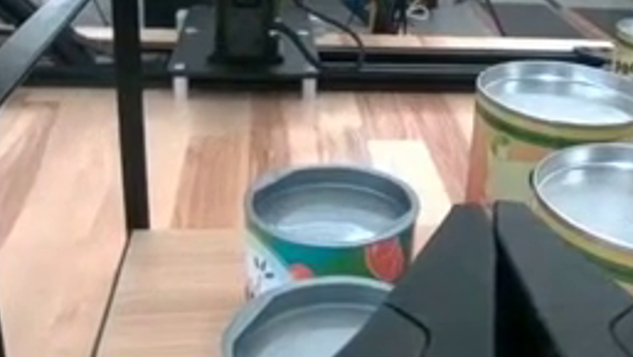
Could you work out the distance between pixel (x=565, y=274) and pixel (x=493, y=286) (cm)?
0.8 cm
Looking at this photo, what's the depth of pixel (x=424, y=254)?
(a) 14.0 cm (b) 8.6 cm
(b)
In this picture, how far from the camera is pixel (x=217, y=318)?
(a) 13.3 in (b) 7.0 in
(a)
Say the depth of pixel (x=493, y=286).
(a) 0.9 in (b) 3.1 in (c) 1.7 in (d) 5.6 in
(b)
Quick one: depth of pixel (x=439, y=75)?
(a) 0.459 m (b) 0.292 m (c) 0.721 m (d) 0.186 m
(c)
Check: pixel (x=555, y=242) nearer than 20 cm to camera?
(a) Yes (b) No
(a)
